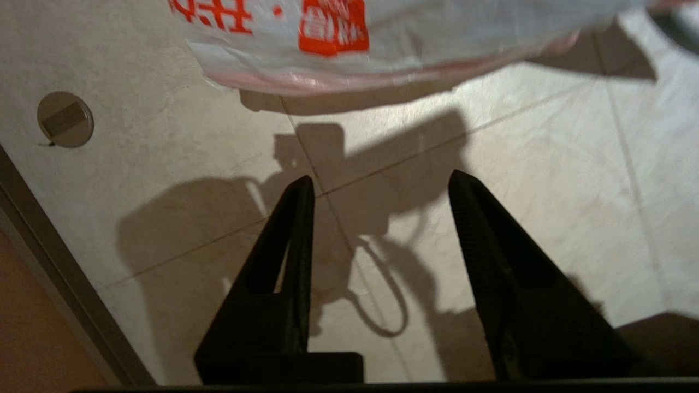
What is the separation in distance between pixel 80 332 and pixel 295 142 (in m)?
0.31

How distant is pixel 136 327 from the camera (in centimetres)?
44.0

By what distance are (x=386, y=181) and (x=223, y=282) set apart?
22.7cm

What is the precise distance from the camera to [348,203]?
0.40 m

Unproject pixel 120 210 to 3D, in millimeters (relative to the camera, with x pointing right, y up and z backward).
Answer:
(-262, -14, -411)

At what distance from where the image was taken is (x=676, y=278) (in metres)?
0.41

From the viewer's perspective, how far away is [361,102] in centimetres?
38.0

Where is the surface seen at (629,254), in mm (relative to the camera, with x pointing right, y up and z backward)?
(321, -63, -404)

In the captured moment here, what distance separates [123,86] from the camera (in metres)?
0.38

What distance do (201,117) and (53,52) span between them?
166 mm

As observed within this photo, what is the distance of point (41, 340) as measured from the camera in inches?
13.77

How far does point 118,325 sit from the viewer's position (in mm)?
437

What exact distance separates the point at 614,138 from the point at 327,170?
0.31 m

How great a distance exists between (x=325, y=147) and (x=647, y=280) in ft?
1.32

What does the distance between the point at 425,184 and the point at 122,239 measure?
1.165 ft

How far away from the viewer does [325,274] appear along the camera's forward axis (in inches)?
16.63

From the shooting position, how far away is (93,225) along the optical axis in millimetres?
415

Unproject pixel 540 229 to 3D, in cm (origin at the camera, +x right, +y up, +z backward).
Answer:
(21.8, -3.4, -40.2)
